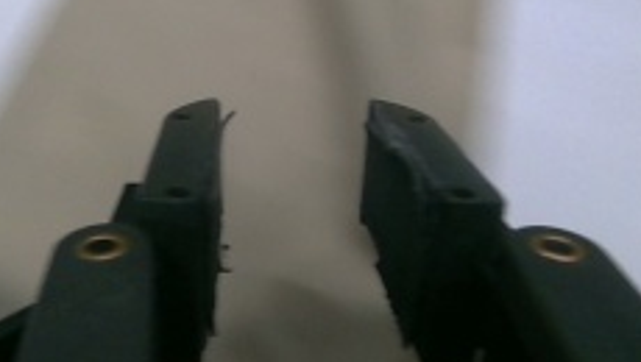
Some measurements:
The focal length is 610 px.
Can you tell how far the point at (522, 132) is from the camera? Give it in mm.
161 millimetres

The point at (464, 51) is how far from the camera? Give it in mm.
176 millimetres

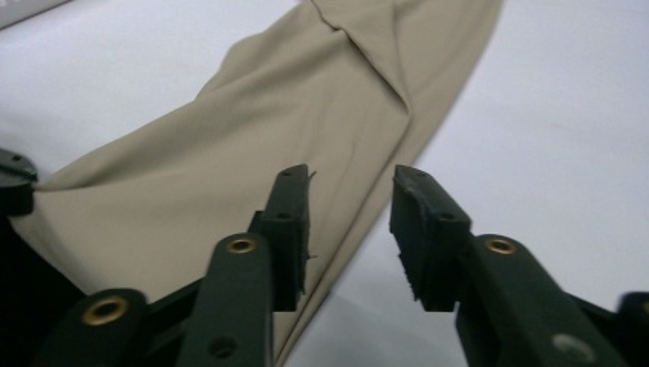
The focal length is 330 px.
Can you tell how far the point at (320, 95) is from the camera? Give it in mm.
224 millimetres

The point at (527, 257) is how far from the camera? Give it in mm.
67 millimetres

